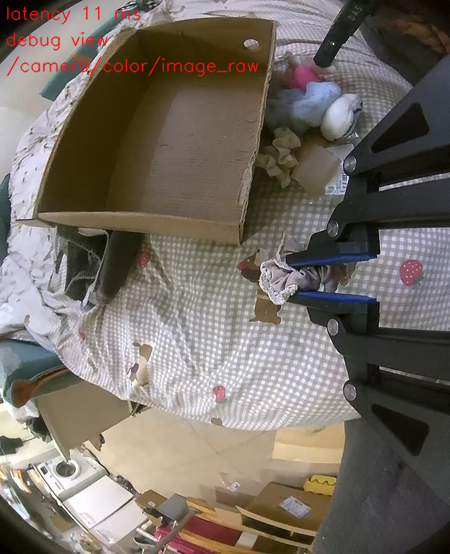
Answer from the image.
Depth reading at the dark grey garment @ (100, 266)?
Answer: 22.7cm.
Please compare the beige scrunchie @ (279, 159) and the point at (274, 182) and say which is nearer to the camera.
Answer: The beige scrunchie @ (279, 159).
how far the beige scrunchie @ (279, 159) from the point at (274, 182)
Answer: 3.4cm.
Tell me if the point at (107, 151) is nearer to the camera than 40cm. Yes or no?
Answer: Yes.
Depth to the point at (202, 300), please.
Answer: 21.8cm.
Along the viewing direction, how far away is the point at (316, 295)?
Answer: 9.3cm.
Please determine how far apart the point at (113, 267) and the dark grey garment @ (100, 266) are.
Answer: 1.8cm.
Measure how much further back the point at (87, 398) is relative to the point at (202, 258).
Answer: 30.5cm.
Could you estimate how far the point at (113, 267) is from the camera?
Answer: 23.2cm.
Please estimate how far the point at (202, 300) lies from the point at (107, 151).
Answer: 21.2cm.
